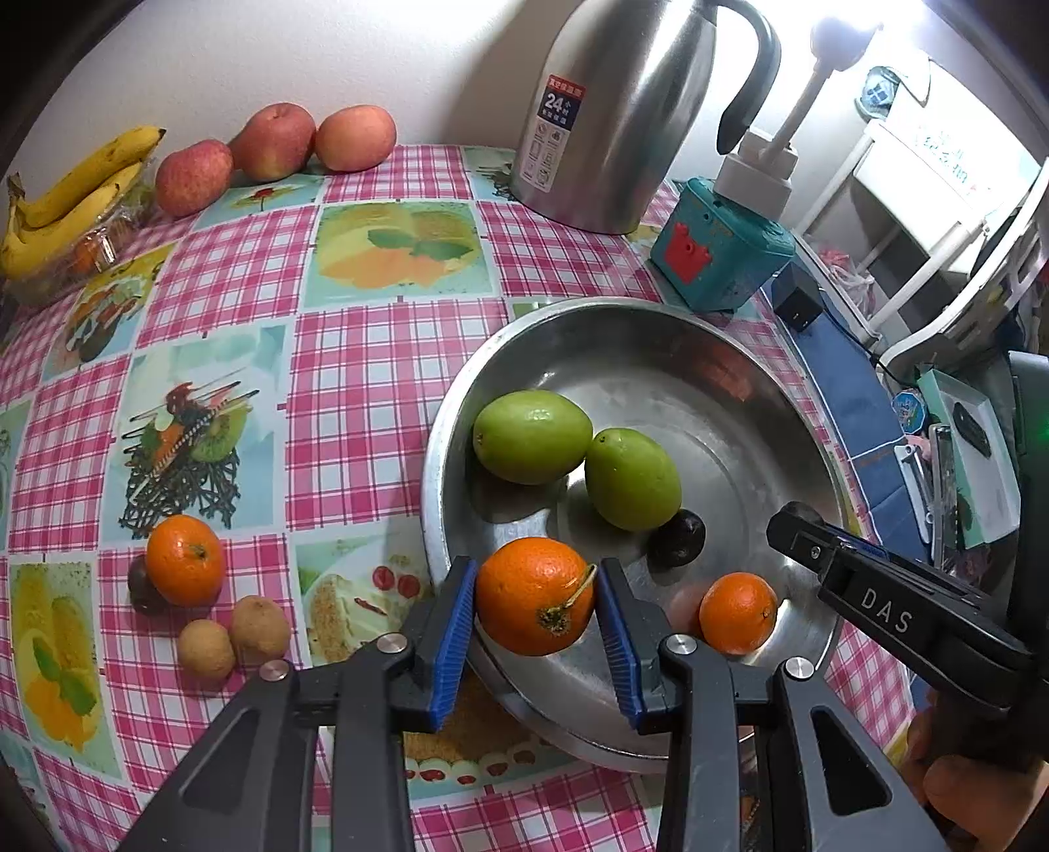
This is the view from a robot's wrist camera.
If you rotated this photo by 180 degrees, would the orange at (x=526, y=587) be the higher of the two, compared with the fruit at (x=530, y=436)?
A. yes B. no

A

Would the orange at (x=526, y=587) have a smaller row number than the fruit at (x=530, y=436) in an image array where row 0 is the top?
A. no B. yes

A

